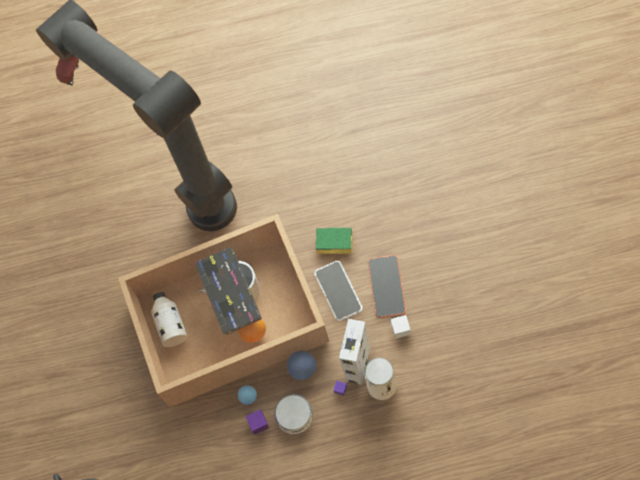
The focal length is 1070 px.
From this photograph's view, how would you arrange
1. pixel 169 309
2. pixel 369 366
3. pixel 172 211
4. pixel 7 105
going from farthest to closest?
pixel 7 105, pixel 172 211, pixel 169 309, pixel 369 366

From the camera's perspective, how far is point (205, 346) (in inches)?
99.39

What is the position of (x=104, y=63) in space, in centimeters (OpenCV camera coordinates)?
(-46.0, -37.7, 228.6)

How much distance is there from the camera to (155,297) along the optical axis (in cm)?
254.0

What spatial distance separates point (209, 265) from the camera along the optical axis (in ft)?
8.051

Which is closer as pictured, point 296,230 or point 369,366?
point 369,366

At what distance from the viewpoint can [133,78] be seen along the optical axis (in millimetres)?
2214

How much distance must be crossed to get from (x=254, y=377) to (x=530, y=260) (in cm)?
70.5

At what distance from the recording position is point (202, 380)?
7.888ft

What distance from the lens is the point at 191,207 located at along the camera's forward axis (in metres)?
2.559

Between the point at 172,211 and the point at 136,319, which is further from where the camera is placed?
the point at 172,211

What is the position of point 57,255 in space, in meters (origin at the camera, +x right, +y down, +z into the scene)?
(-0.653, 0.039, 2.663)

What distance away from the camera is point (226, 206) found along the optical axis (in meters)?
2.629

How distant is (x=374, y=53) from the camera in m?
2.801

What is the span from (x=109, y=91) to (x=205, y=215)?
487 mm

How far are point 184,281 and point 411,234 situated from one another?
56.2cm

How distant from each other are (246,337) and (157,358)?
0.220 meters

